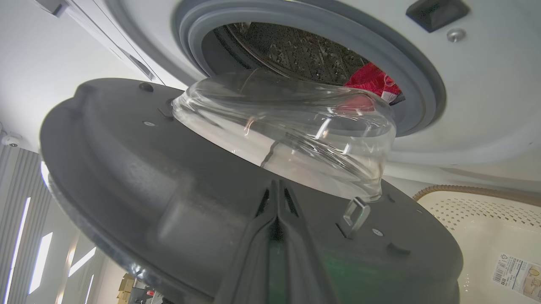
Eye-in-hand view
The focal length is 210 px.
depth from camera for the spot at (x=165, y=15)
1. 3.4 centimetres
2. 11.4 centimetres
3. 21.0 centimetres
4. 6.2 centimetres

3. 21.0 centimetres

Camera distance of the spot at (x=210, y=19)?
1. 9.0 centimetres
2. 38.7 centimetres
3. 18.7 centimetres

3. 18.7 centimetres

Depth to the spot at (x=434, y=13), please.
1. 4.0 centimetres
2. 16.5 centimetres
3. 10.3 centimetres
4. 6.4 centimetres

3. 10.3 centimetres

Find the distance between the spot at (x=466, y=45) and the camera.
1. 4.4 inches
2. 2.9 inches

1. 4.4 inches

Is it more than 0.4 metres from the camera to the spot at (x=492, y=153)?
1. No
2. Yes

1. No

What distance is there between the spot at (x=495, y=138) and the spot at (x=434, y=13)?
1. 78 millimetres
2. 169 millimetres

2. 169 millimetres

